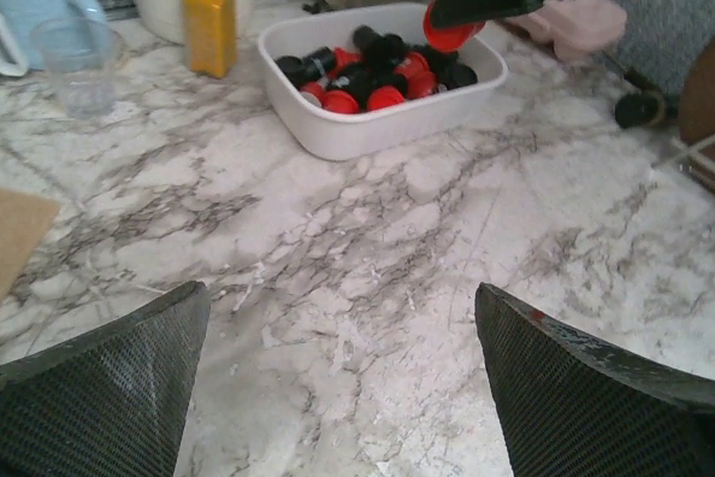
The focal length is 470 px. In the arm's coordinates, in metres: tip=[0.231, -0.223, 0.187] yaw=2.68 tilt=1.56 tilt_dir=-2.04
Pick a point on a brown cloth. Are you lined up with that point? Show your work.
Brown cloth: at (4, 222)
Where the gripper would land if lowered straight down: (286, 449)
Gap right in the image ≈ -0.218 m
Gap up in the image ≈ 0.144 m
Image right, in the arm's axes = (cos(yaw), sin(yaw)) = (cos(2.68), sin(2.68)) = (-0.895, 0.445)
Image up, in the arm's axes = (-sin(yaw), cos(yaw)) = (-0.445, -0.895)
Move = gap right * image right + gap up * image up = -0.218 * (-0.895, 0.445) + 0.144 * (-0.445, -0.895) = (0.131, -0.226) m
Target = tip + move = (0.231, -0.223) + (0.131, -0.226) = (0.362, -0.449) m
Distance to move = sqrt(0.131^2 + (-0.226)^2) = 0.261 m
Lined up (within 0.02 m)? 0.261 >= 0.02, so no
